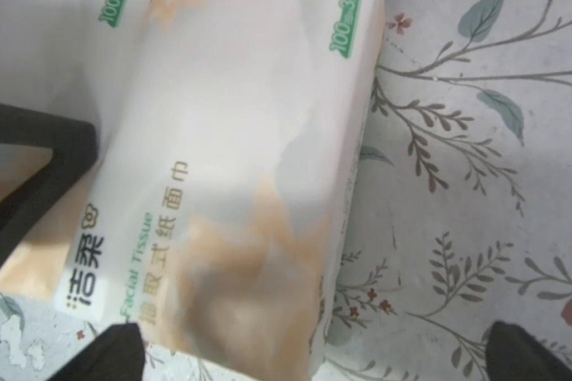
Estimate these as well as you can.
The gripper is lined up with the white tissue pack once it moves 3.7 centimetres to the left and 5.3 centimetres up.
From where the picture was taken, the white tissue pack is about 13.1 centimetres away.
